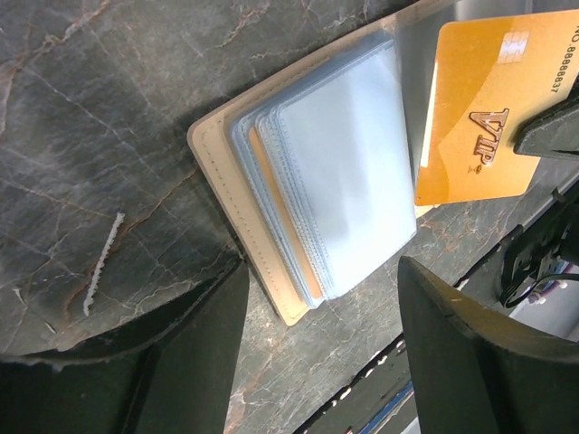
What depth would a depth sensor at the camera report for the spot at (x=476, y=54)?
It's about 12.7 cm away.

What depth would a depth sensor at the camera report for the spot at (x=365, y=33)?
It's about 13.7 cm away.

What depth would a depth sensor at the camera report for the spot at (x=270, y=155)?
It's about 12.8 cm away.

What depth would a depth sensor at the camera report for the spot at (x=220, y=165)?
It's about 12.8 cm away.

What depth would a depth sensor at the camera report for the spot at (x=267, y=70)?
It's about 12.8 cm away.

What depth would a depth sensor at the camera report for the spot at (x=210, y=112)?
It's about 12.3 cm away.

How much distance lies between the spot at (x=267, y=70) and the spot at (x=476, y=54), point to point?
Straight line: 7.1 cm.

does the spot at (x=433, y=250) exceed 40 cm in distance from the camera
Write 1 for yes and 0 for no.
0

